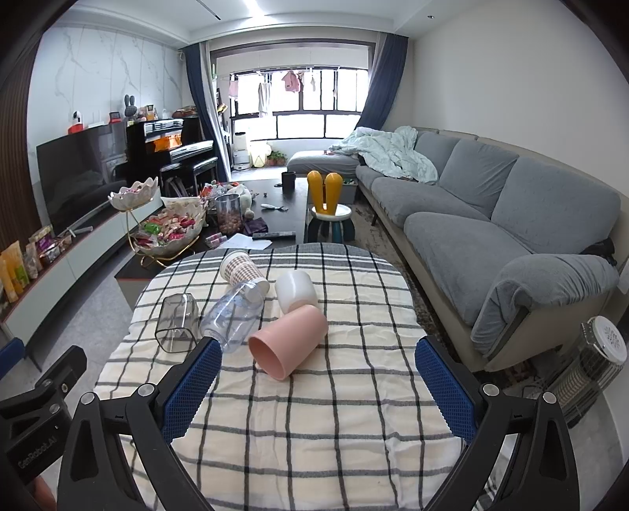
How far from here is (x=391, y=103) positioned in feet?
8.586

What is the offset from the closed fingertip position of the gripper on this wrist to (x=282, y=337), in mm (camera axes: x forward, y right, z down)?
(169, -46, 49)

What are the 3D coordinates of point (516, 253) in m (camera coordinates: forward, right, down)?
(0.787, 0.860, -0.075)

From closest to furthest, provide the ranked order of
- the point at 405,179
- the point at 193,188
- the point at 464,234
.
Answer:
the point at 464,234, the point at 405,179, the point at 193,188

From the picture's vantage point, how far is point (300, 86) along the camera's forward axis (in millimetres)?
3144

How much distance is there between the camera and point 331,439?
0.242 m

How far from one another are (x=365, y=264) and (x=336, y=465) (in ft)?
1.390

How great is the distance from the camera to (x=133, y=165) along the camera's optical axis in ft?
5.824

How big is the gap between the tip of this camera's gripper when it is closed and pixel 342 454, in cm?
20.5

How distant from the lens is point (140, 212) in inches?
66.98

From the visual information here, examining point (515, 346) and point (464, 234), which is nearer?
point (515, 346)

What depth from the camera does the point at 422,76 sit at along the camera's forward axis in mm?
2170

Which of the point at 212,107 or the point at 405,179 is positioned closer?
the point at 405,179

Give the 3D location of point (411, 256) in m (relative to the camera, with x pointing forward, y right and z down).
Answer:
(1.147, 0.465, -0.071)

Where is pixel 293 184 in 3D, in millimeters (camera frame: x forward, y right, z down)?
(1446, -152, -541)

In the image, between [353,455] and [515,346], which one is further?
[515,346]

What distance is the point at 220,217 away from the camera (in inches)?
33.80

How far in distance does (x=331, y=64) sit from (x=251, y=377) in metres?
4.448

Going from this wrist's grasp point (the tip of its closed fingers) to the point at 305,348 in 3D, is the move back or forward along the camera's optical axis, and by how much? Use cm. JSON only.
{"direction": "forward", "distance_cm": 18.5}

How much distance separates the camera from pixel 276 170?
3.951m

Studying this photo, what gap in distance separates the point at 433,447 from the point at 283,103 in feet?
16.056

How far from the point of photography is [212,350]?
10.0cm

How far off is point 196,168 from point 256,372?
106.28 inches

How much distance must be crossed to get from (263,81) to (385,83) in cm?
218.0

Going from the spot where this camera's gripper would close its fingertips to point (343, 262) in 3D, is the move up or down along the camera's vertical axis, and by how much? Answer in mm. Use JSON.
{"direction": "up", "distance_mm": 56}

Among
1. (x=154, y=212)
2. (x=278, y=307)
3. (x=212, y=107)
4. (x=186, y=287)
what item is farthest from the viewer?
(x=212, y=107)

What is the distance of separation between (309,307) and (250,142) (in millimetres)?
4743
